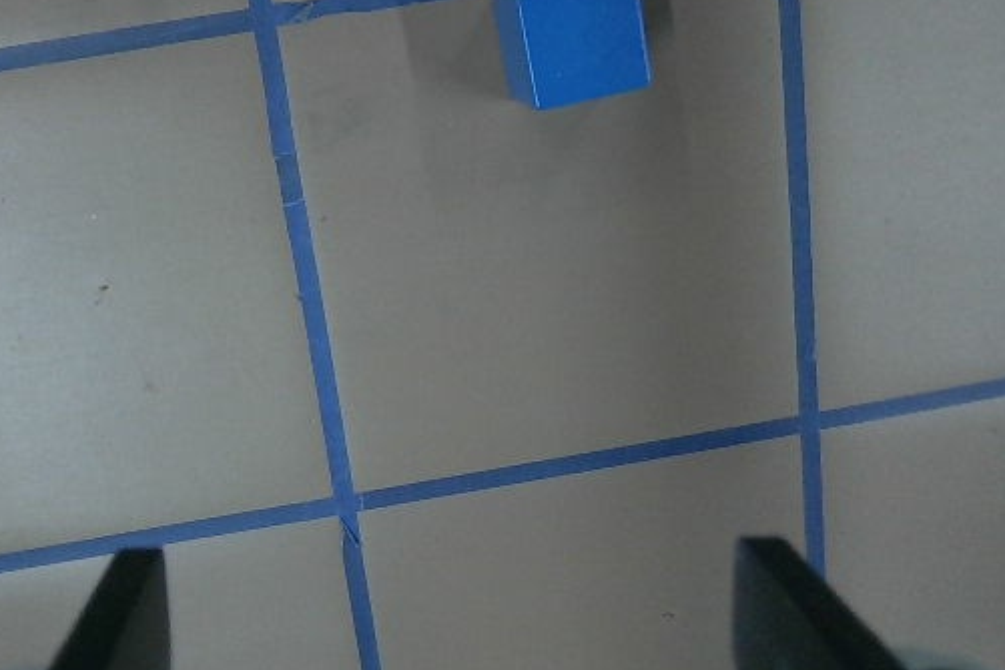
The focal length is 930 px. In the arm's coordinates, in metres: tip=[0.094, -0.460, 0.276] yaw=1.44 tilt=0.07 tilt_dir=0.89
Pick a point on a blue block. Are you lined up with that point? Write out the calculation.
Blue block: pixel (574, 45)
Where the gripper would land: (365, 261)
Offset right in the image ≈ 0.084 m
Offset up in the image ≈ 0.096 m
Image right, in the arm's axes = (cos(yaw), sin(yaw)) = (cos(1.44), sin(1.44)) = (0.130, 0.991)
Image up, in the arm's axes = (-sin(yaw), cos(yaw)) = (-0.991, 0.130)
Move = offset right × image right + offset up × image up = 0.084 × (0.130, 0.991) + 0.096 × (-0.991, 0.130) = (-0.084, 0.096) m
Target = tip + move = (0.094, -0.460) + (-0.084, 0.096) = (0.010, -0.364) m
Length of the move = √((-0.084)² + 0.096²) = 0.128 m
Lined up (within 0.02 m)? 0.128 ≥ 0.02, so no
